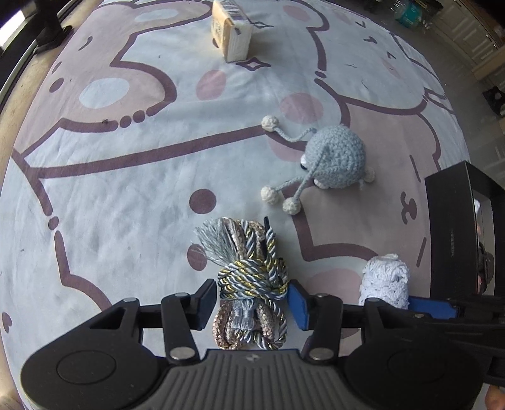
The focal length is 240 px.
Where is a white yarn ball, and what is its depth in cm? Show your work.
Position in the image: (269, 194)
Edge pixels: (261, 188), (276, 202)
Apparent span = √((276 − 261)² + (202 − 188)²) = 21 px
True span ≈ 1.6 cm
Depth = focal length × true span ÷ apparent span = 240 × 1.6 ÷ 21 = 18.3 cm
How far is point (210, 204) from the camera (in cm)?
18.2
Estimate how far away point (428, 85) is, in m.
0.292
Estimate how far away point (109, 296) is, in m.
0.160
